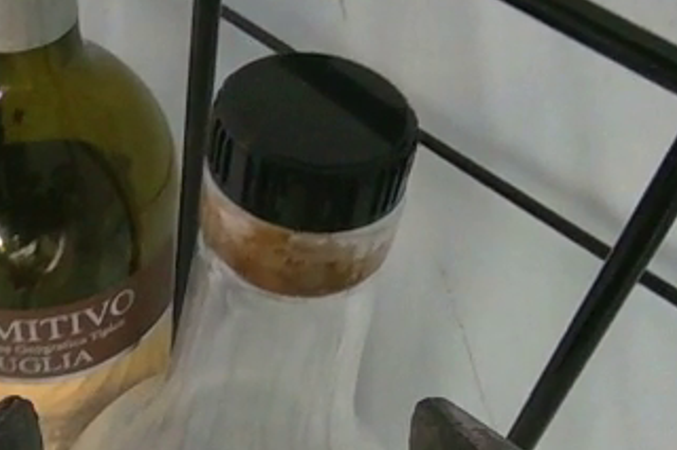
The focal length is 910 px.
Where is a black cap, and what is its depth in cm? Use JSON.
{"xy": [314, 121], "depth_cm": 12.1}
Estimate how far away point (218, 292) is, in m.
0.144
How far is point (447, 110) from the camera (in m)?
0.332
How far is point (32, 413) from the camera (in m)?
0.146
